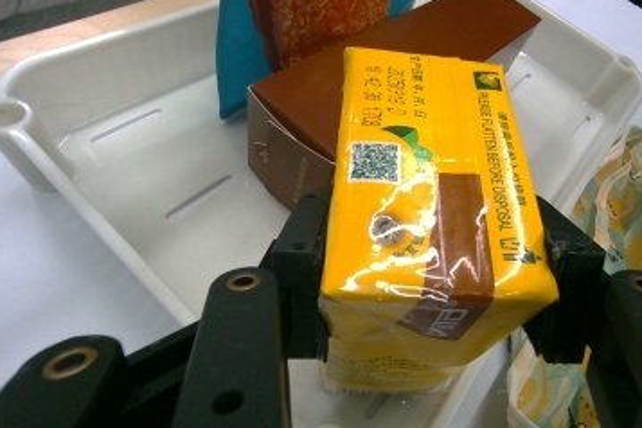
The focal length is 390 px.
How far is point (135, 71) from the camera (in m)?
0.19
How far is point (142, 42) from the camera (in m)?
0.18
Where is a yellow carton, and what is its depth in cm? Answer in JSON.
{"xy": [439, 279], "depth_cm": 6.9}
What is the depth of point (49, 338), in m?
0.14
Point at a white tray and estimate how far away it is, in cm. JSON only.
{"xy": [115, 137], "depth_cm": 18.6}
